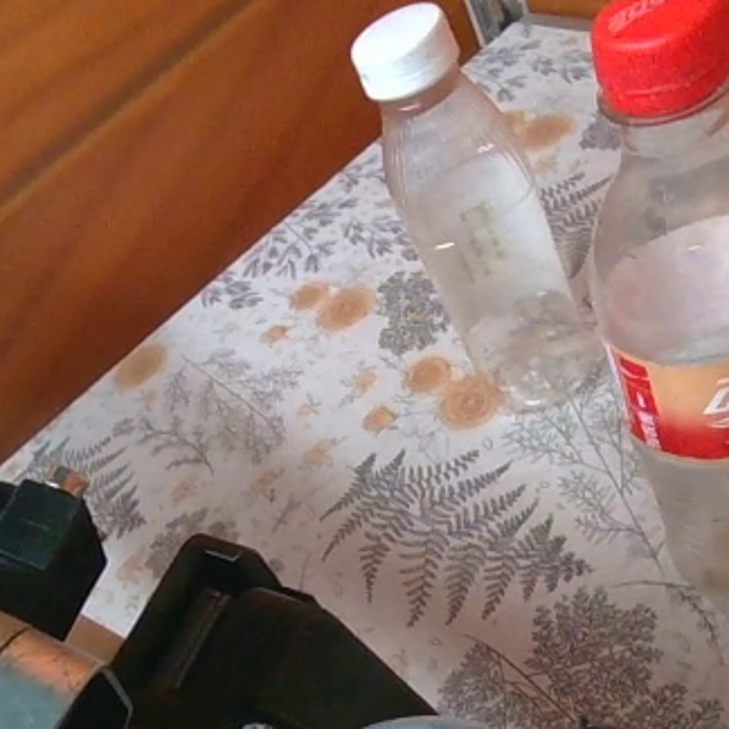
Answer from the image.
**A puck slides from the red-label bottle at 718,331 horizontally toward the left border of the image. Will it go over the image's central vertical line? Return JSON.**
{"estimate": "yes"}

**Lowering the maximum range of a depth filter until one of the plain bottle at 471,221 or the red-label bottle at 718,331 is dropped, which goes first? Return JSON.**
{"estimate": "the plain bottle"}

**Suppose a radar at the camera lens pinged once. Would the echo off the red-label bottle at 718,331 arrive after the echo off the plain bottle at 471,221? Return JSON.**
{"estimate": "no"}

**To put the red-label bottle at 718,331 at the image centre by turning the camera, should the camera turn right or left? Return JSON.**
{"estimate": "right"}

